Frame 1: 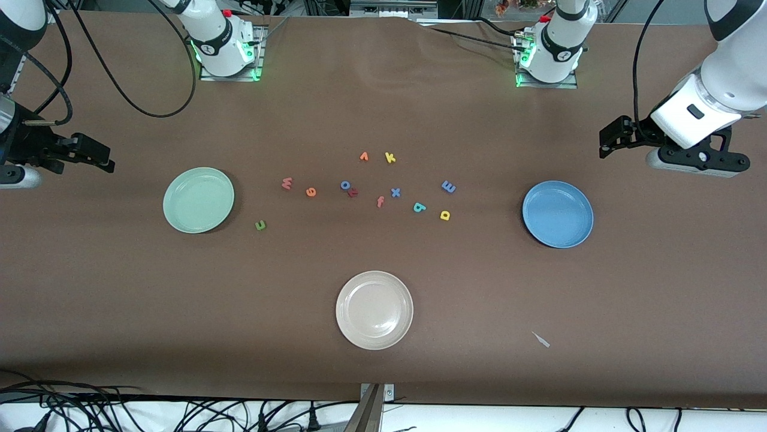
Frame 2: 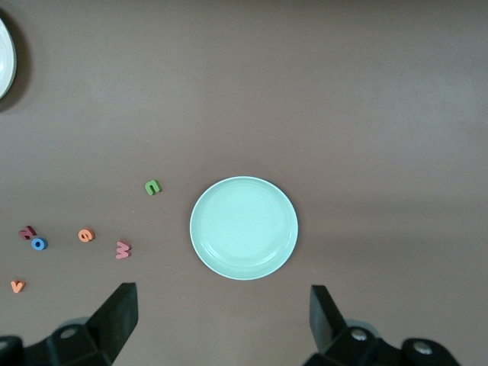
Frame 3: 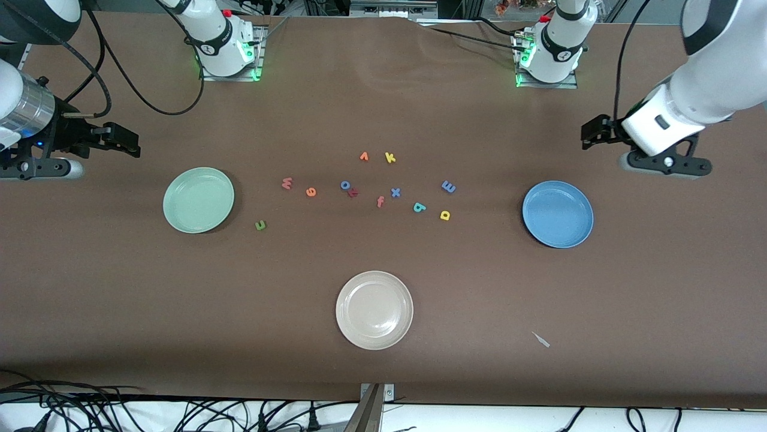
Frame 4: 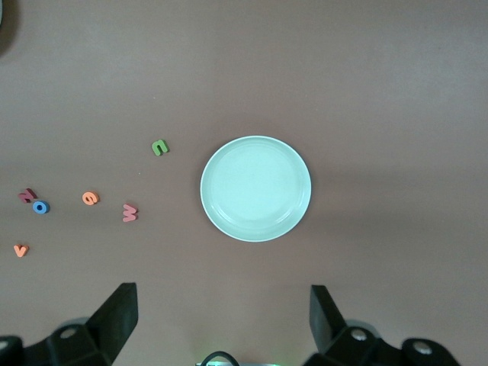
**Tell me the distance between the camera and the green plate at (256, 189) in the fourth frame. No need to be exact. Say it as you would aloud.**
Fifty-five centimetres.

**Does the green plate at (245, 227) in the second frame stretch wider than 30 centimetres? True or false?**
False.

